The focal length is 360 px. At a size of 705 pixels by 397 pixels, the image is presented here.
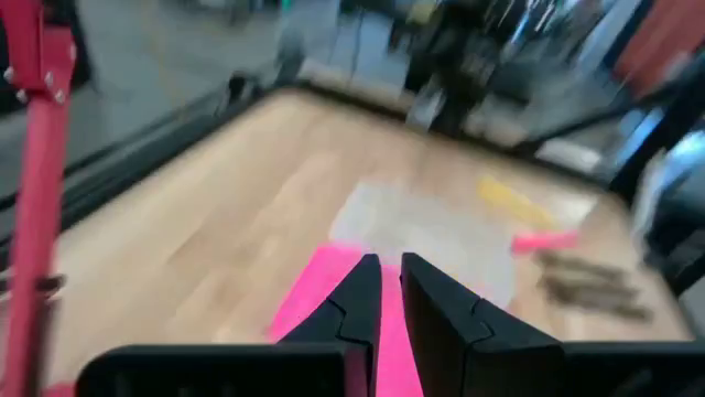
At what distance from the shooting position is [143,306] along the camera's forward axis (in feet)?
1.095

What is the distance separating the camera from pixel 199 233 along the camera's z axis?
0.415 meters

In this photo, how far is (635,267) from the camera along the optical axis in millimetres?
526

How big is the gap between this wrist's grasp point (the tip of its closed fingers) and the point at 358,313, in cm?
4.3

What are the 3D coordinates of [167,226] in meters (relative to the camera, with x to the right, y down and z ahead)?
(-0.218, 0.029, 0.412)

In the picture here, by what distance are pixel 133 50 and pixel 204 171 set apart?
8.863 feet

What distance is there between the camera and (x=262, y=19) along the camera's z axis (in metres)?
3.696

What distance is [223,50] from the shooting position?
9.493 feet

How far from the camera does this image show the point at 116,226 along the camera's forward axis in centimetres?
39.8

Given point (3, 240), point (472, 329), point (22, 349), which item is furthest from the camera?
point (3, 240)

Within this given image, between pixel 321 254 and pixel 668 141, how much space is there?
2.035 feet

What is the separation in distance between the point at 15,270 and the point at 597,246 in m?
0.663

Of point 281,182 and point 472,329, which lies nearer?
point 472,329

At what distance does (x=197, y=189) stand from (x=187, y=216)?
0.179 feet

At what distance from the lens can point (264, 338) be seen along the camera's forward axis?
0.332 metres

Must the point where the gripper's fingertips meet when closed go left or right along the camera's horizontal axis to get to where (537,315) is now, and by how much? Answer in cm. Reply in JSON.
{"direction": "right", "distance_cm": 20.4}

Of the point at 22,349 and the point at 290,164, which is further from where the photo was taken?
the point at 290,164

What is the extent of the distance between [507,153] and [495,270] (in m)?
0.332

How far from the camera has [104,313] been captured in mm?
320

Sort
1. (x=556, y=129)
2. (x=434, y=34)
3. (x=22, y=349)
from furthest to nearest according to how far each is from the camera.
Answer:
(x=556, y=129) > (x=434, y=34) > (x=22, y=349)

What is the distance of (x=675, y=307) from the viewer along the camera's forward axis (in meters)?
0.477

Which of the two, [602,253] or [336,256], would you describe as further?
[602,253]

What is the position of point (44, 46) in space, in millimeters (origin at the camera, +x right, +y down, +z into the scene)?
(-168, -84, 191)

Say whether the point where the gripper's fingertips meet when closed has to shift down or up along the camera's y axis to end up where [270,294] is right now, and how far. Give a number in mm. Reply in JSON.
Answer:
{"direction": "down", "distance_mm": 77}

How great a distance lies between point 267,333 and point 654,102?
70.4cm

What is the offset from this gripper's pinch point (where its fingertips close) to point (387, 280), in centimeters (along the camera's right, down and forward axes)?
(2.7, 7.2, 30.3)

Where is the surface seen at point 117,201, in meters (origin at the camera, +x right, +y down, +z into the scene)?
(-0.287, -0.001, 0.427)
